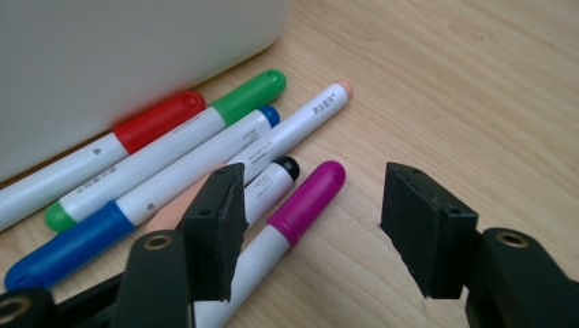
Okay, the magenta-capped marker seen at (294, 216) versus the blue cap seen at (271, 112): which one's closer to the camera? magenta-capped marker
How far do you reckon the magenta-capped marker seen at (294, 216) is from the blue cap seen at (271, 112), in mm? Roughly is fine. 59
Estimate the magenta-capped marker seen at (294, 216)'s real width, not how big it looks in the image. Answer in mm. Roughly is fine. 15
